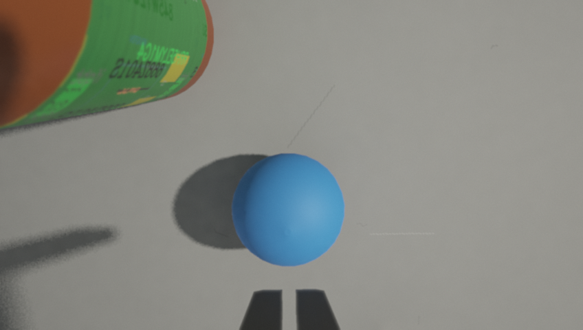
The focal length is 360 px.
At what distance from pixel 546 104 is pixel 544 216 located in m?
0.064

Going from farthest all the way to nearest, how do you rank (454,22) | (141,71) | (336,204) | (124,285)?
(124,285)
(454,22)
(336,204)
(141,71)

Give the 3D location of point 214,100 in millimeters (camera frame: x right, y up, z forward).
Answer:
(-40, 34, 188)

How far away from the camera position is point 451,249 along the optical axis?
0.209 metres

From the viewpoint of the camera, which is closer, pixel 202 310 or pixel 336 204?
pixel 336 204

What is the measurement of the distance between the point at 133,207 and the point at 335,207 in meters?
0.117

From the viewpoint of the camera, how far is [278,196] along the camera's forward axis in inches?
5.85

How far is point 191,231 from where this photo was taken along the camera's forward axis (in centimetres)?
20.6

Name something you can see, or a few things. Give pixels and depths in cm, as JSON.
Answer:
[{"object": "ball", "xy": [288, 210], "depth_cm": 14.7}]

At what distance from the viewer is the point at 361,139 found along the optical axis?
19.3 cm

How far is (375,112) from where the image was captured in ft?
0.623

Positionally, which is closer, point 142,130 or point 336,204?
point 336,204

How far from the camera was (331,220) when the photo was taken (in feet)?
0.507

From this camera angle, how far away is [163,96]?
0.538 ft

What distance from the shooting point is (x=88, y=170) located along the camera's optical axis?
0.197 m

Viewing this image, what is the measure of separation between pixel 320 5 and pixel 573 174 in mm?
166

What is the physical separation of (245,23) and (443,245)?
16.4 centimetres

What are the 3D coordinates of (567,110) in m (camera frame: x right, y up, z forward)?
(0.146, 0.029, 0.190)
